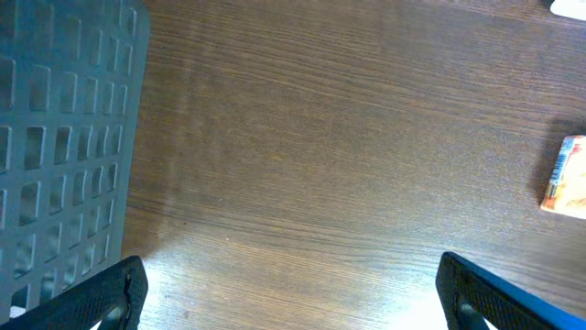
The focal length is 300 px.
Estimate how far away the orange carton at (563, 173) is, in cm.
29.2
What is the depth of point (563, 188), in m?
0.280
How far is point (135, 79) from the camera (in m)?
0.305
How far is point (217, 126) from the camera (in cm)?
32.3
